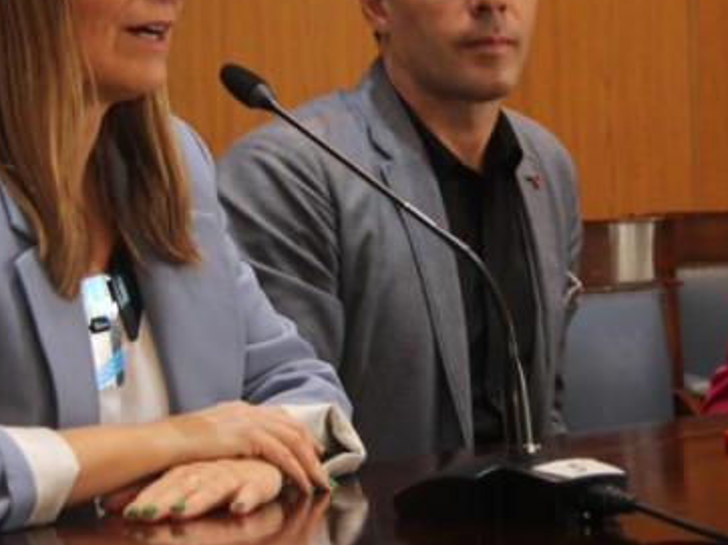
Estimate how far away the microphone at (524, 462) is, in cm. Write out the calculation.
Edge pixels: (229, 63), (530, 521)
Real span across the view ~ 37.6 cm
Span in pixels = sqrt((530 - 229)**2 + (521 - 63)**2) = 548 px
Focal length ~ 3040 px
Distance = focal length * real span / span in pixels = 3040 * 37.6 / 548 = 208.6 cm
